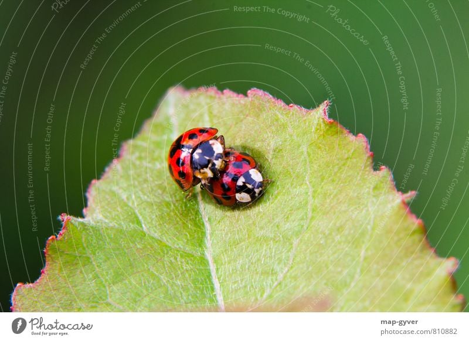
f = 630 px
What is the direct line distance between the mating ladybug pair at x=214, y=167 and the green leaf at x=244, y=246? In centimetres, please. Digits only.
0.8
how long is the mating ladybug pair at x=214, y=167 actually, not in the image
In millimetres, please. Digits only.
10
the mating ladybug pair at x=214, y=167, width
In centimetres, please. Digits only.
0.5
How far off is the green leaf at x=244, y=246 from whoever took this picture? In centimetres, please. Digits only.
6.0
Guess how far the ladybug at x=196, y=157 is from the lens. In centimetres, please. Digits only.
6.4
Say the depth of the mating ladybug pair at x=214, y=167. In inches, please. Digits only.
2.5
